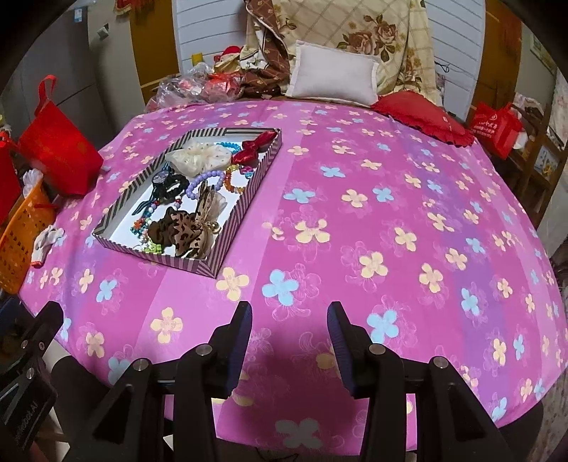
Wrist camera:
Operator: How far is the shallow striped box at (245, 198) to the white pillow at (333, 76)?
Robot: The distance is about 863 mm.
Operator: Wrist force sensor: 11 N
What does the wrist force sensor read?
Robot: 11 N
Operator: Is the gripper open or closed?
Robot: The gripper is open.
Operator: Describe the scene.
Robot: A bed with a pink and purple flowered cover fills most of the view, with pillows at its far end. An open box of jewellery and hair accessories sits on the left side of the bed. Two black gripper fingers reach in from the bottom, and red bags can be seen around the edges.
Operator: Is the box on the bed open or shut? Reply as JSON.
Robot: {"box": "open"}
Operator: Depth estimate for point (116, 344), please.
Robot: I'd estimate 182 mm.
